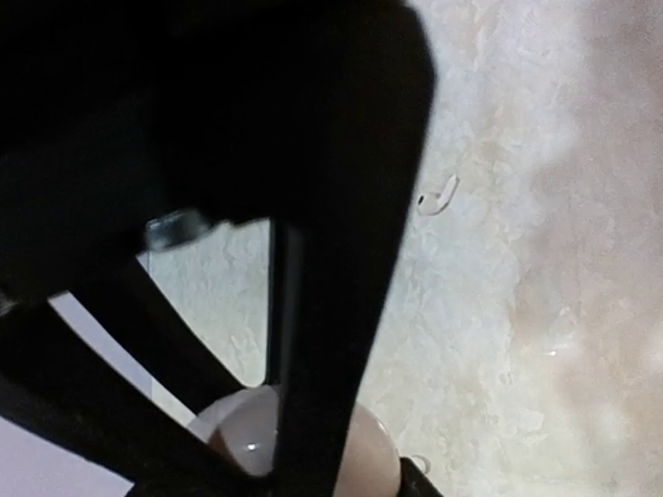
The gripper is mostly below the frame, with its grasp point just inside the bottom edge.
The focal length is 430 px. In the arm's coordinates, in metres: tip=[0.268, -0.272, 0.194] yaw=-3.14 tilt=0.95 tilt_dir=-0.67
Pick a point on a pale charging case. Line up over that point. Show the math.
Pale charging case: at (367, 466)
Going straight down, the gripper lands at: (283, 481)
Gap right in the image ≈ 0.023 m
Gap up in the image ≈ 0.010 m
Image right, in the arm's axes = (cos(yaw), sin(yaw)) = (cos(-3.14), sin(-3.14)) = (-1.000, -0.002)
Image up, in the arm's axes = (-sin(yaw), cos(yaw)) = (0.002, -1.000)
Move = gap right * image right + gap up * image up = 0.023 * (-1.000, -0.002) + 0.010 * (0.002, -1.000) = (-0.023, -0.010) m
Goal = tip + move = (0.268, -0.272) + (-0.023, -0.010) = (0.245, -0.282) m
Distance to move = sqrt((-0.023)^2 + (-0.010)^2) = 0.025 m
Lined up before the move (within 0.02 m)? 0.025 >= 0.02, so no
